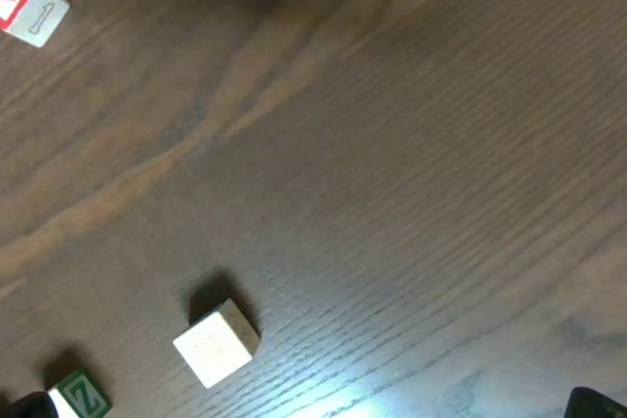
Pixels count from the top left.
### The block at x=217, y=343: how wide? Measure in inches. Digits only.
1.5

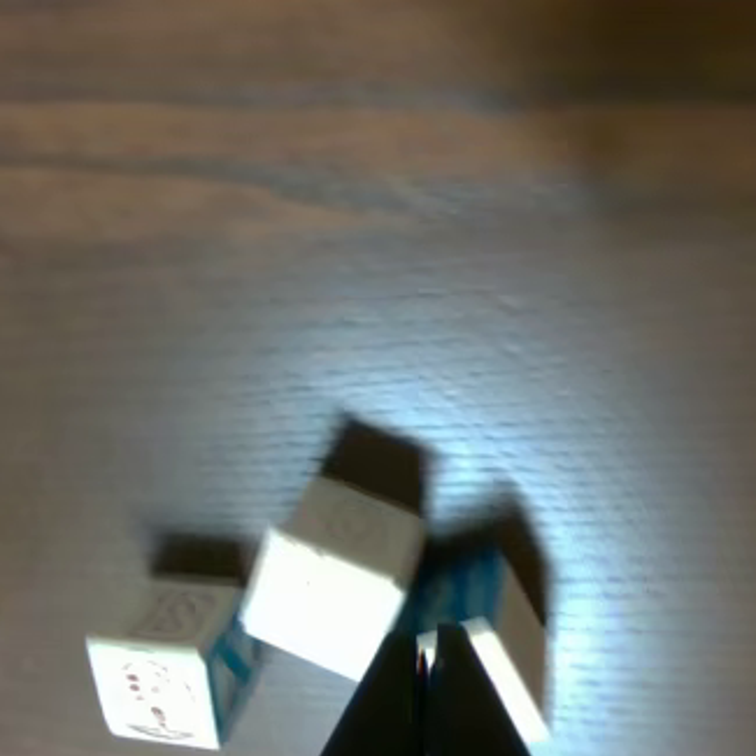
### The cream cube at x=173, y=668: how wide? Measure in inches. Digits only.
1.7

